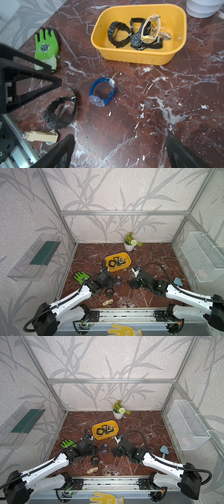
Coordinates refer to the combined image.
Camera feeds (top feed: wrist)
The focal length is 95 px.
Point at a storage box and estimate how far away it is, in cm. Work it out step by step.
Position in the image: (133, 56)
Edges: (91, 34), (186, 34)
Apparent size = 186 - 91 = 95 px
Actual size ≈ 24.6 cm
Depth = focal length × actual size / apparent size = 95 × 24.6 / 95 = 24.6 cm
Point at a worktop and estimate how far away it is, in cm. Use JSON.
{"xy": [191, 101], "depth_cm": 22.8}
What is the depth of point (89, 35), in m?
0.376
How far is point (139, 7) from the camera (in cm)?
28.9
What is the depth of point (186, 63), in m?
0.265
